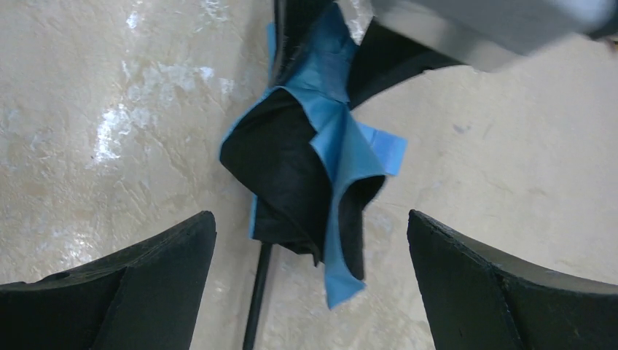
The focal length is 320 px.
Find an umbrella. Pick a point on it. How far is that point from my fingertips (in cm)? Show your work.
Where the fingertips would meet: pixel (311, 235), depth ≈ 14.8 cm
Umbrella: pixel (312, 160), depth ≈ 17.3 cm
Forward = object depth - fingertip depth = 17.3 - 14.8 = 2.5 cm
Right of the fingertips ≈ 0.0 cm
Down from the fingertips ≈ -3.7 cm
Total distance = √(forward² + right² + down²) = √(2.5² + 0.0² + (-3.7)²) = 4.5 cm
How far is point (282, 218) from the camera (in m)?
0.171
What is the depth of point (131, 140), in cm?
20.5
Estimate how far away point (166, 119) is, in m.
0.210
